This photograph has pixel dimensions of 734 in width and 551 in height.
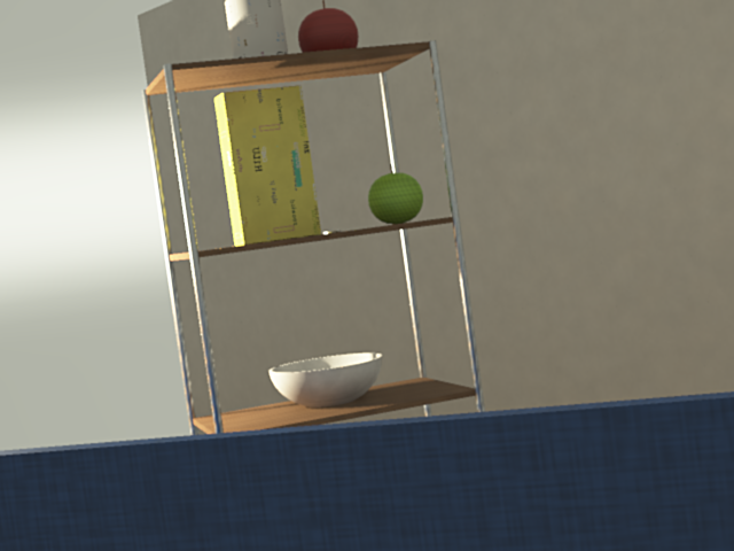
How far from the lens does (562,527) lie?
0.765 meters

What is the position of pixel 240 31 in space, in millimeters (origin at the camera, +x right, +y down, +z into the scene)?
(-147, -283, 1407)

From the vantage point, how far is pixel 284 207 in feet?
4.490

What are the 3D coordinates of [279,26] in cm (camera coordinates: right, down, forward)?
(-10.2, -29.0, 141.7)

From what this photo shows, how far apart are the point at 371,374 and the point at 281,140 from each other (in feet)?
0.945

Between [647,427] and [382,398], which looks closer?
[647,427]

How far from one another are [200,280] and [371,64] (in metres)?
0.356

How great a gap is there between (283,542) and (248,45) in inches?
28.91

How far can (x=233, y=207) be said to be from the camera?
4.509ft

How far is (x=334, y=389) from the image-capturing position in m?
1.385

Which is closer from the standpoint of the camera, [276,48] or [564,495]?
[564,495]

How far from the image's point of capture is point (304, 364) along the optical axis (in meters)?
1.499

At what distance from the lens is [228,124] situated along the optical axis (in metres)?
1.348

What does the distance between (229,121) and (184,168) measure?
0.096m

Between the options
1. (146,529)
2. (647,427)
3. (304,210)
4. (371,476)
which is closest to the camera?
(647,427)

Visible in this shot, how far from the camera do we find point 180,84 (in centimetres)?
139.9

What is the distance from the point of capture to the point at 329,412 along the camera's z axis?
1365 millimetres

